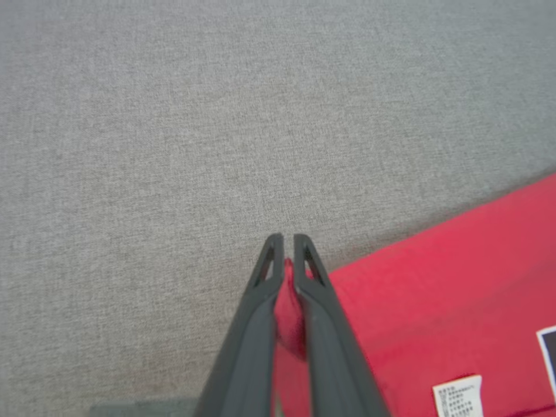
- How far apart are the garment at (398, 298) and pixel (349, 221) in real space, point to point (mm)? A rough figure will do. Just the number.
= 45
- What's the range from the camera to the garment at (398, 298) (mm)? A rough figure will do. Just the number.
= 137
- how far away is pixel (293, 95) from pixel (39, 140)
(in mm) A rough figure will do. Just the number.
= 149
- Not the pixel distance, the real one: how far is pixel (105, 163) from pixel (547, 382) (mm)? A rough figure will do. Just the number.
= 258
